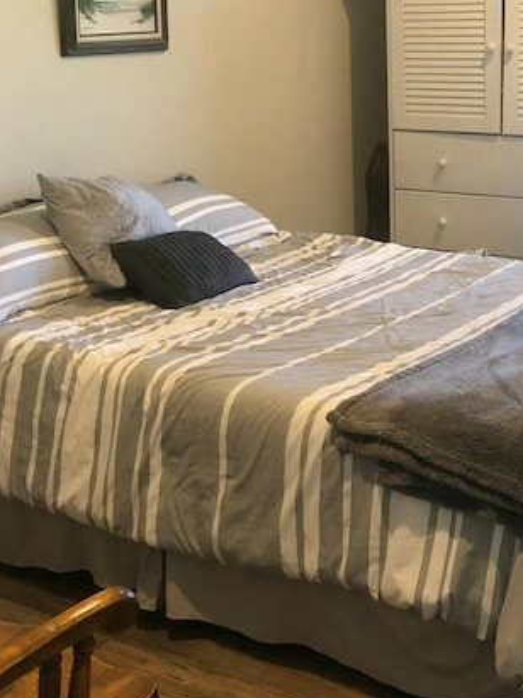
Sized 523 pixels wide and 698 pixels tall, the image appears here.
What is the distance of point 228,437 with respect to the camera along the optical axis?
253cm

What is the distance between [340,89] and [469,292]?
74.4 inches

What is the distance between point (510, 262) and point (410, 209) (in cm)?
118

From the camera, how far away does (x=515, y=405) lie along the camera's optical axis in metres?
2.29

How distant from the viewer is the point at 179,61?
13.3ft

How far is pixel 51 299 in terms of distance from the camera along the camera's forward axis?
3221 mm

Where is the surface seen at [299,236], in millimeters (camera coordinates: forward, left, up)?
(3954, -131, 383)

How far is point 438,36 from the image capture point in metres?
4.40

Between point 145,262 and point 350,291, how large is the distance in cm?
58

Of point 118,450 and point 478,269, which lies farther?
point 478,269

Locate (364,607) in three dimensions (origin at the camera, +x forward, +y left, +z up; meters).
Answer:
(2.50, -0.22, -0.55)

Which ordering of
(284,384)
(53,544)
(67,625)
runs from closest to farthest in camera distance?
1. (67,625)
2. (284,384)
3. (53,544)

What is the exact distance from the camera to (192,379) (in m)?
2.63

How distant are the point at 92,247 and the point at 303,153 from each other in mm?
1651

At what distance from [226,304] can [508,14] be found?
181 centimetres

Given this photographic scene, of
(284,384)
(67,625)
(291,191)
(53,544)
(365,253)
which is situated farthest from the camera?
(291,191)

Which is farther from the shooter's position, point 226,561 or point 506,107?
point 506,107

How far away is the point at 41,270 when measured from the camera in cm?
321

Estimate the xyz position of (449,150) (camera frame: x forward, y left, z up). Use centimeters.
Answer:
(451, -74, 78)

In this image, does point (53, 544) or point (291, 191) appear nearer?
point (53, 544)

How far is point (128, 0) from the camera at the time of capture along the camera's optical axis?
3.81 m

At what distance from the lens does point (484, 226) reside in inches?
177

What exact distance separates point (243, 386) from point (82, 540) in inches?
28.2
